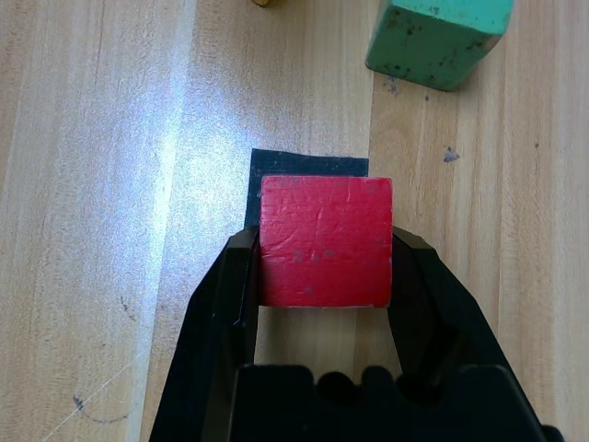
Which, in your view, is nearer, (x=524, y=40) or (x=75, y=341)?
(x=75, y=341)

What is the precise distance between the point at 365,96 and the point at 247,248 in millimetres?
97

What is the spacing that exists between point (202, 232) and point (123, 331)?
0.050 meters

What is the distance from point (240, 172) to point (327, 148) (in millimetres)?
39

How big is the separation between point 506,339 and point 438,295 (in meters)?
0.083

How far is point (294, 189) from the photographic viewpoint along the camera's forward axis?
11.7 centimetres

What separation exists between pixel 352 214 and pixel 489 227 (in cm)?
7.7

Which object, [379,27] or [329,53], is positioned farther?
[329,53]

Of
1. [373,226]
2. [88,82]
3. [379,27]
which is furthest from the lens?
[88,82]

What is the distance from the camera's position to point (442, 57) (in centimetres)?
14.3

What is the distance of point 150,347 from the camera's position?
0.145 m

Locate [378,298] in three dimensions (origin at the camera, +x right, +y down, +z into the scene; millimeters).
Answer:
(28, 25, 115)

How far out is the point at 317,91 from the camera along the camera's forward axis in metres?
0.162

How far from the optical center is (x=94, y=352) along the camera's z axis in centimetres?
14.4

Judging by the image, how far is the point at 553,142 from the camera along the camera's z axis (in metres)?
0.161

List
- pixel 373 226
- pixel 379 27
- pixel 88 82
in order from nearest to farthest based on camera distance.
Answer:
1. pixel 373 226
2. pixel 379 27
3. pixel 88 82

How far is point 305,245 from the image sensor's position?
0.115 meters

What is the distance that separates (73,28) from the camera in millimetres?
163

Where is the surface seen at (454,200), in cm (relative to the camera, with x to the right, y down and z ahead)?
(7.0, -0.9, 15.7)

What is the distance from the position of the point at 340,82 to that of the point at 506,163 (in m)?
0.081

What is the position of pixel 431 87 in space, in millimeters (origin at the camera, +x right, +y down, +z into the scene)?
(63, -60, 164)

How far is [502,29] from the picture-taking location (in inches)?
4.97

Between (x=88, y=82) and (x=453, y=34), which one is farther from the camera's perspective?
(x=88, y=82)
